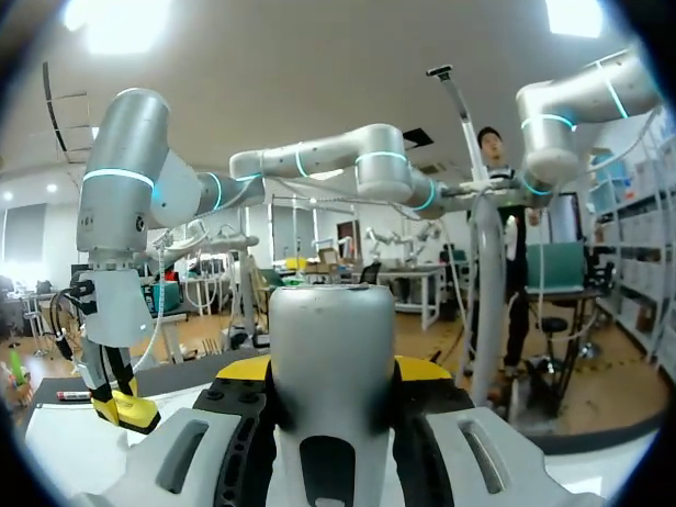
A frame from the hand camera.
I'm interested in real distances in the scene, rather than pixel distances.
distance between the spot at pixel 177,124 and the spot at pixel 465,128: 284 centimetres.
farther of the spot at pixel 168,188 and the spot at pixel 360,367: The spot at pixel 168,188.
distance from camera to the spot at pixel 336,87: 185 centimetres.
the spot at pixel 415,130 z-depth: 269 centimetres.
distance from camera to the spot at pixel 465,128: 74 centimetres.
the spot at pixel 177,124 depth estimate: 191 centimetres.
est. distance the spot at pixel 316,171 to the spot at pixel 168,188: 40 centimetres.
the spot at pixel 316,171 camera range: 58 centimetres.
